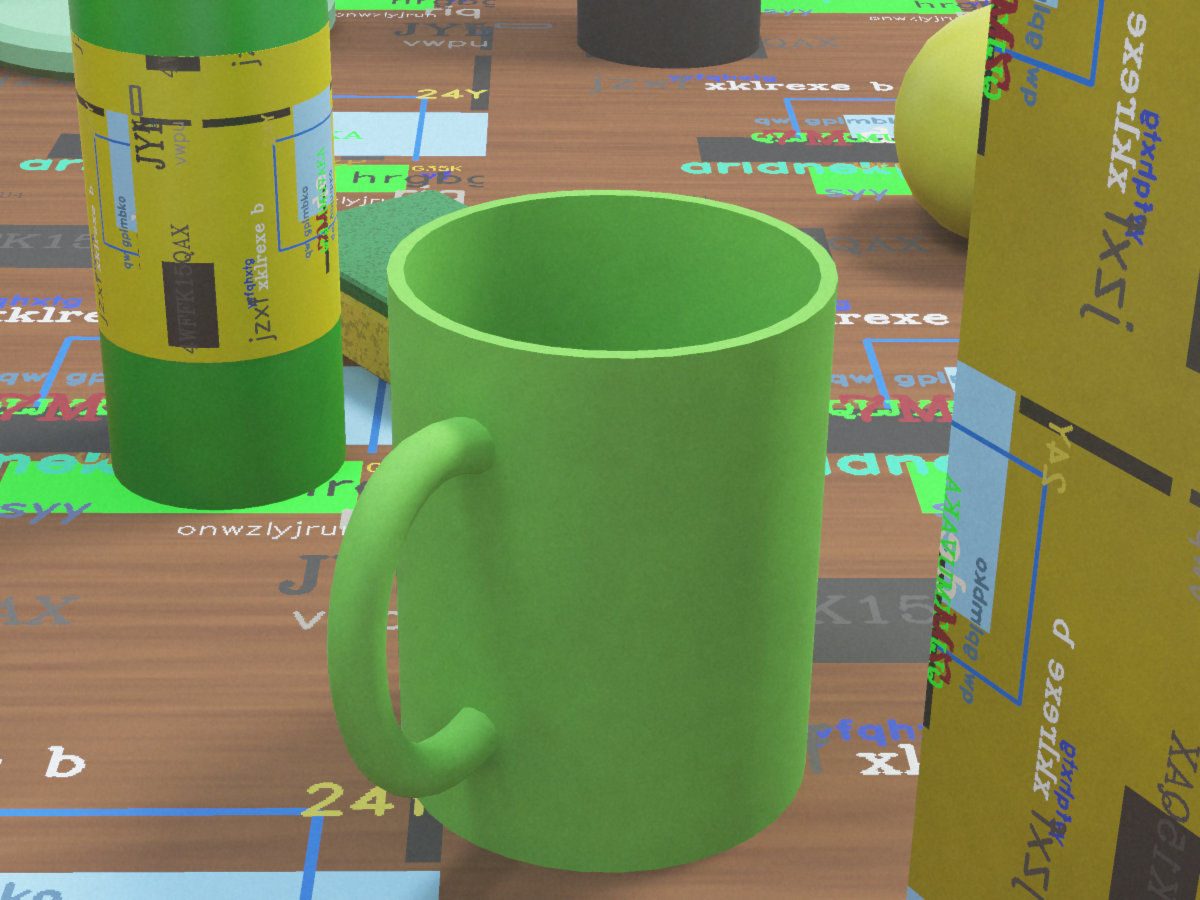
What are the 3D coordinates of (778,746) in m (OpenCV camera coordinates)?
(0.034, 0.057, 0.426)

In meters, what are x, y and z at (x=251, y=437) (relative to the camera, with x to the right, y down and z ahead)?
(-0.085, -0.003, 0.539)

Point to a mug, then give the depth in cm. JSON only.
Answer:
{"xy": [593, 527], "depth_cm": 38.6}

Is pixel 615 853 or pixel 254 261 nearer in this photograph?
pixel 615 853

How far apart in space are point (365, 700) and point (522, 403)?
5.7cm

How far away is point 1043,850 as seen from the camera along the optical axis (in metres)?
0.357

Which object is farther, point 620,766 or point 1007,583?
point 620,766

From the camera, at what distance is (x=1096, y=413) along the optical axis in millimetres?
323

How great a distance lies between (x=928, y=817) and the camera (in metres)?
0.383

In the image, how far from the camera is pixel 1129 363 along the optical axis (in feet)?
1.031

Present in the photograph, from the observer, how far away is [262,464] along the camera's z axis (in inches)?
21.40

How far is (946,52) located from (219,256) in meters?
0.269

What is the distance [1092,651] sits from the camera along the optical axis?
13.20 inches

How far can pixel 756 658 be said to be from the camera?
41.0 cm

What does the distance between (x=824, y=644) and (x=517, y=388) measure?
14.3 centimetres

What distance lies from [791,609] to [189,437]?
186 millimetres

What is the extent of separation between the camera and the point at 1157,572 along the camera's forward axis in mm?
319
